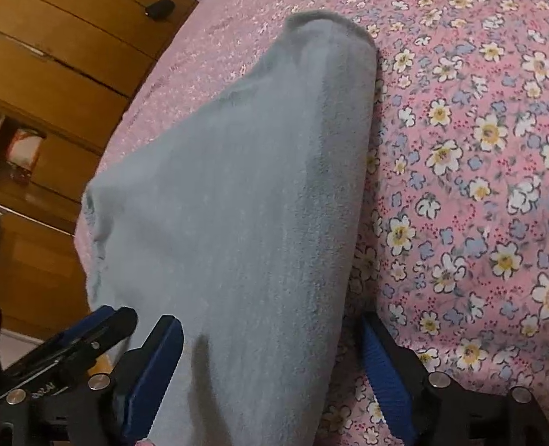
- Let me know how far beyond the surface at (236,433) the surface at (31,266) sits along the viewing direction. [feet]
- Approximately 5.2 ft
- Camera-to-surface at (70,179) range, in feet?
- Approximately 5.5 ft
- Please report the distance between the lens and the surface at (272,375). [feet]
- Approximately 0.3 ft
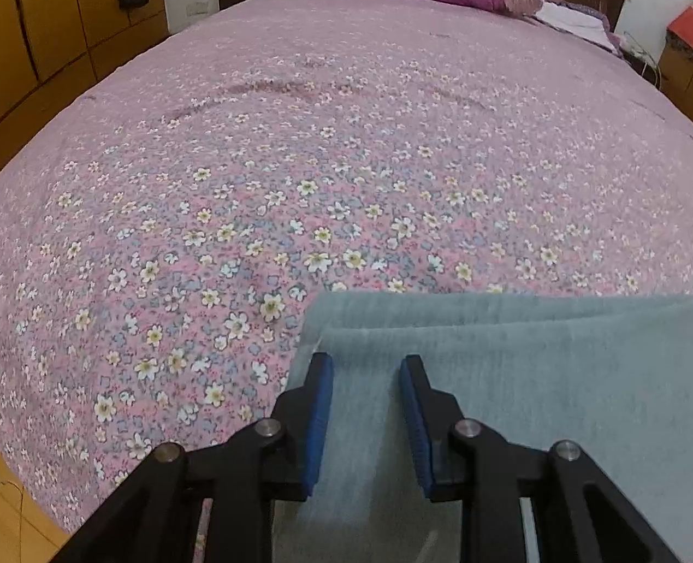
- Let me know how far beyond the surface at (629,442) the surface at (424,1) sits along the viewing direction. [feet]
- Approximately 2.2 ft
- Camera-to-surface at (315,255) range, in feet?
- Approximately 0.5 ft
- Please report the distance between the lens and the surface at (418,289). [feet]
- Approximately 0.5 ft
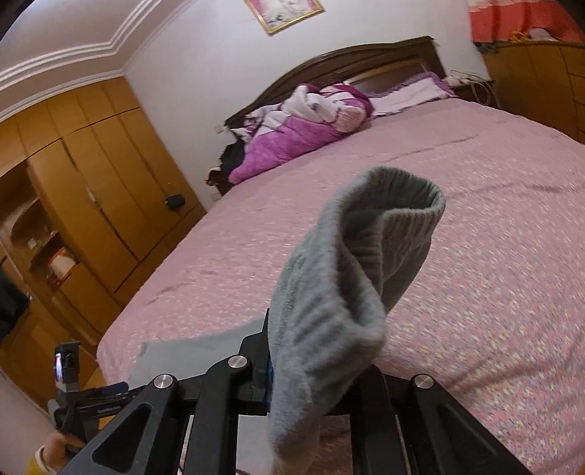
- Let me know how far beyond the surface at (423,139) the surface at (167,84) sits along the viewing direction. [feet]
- Approximately 4.7 ft
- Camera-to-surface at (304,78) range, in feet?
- Approximately 5.8 ft
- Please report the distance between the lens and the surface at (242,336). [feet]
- Approximately 1.0 ft
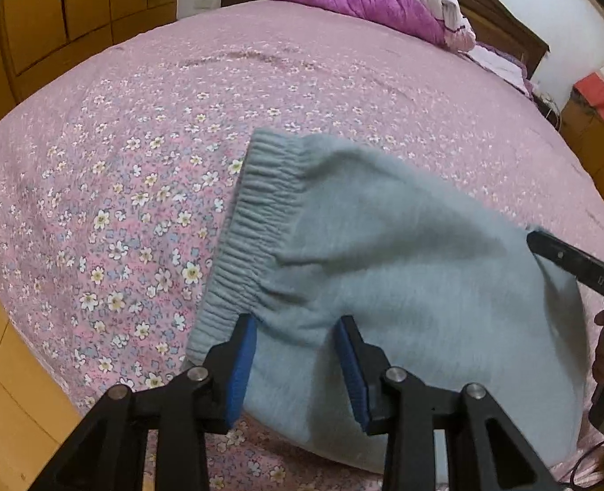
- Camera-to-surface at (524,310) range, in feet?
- Approximately 0.4 ft
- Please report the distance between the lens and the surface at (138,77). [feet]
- Approximately 0.7 ft
